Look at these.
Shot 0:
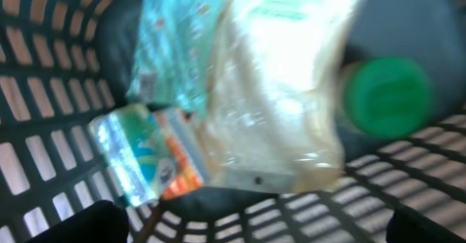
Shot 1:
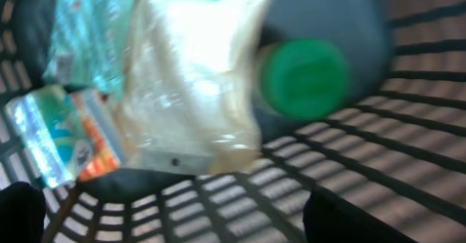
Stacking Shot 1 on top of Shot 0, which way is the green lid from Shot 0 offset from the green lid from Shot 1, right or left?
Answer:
Right
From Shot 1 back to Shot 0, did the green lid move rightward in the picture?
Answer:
Yes
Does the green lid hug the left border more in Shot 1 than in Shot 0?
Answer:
Yes
